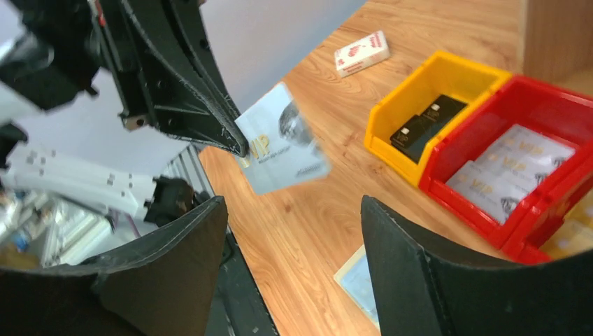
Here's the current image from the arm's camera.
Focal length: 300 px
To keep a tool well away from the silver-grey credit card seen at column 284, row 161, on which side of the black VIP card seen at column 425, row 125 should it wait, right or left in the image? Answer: right
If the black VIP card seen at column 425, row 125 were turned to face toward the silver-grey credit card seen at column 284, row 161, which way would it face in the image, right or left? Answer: left
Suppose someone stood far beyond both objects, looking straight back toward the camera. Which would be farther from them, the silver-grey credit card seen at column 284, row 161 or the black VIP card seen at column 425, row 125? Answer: the silver-grey credit card
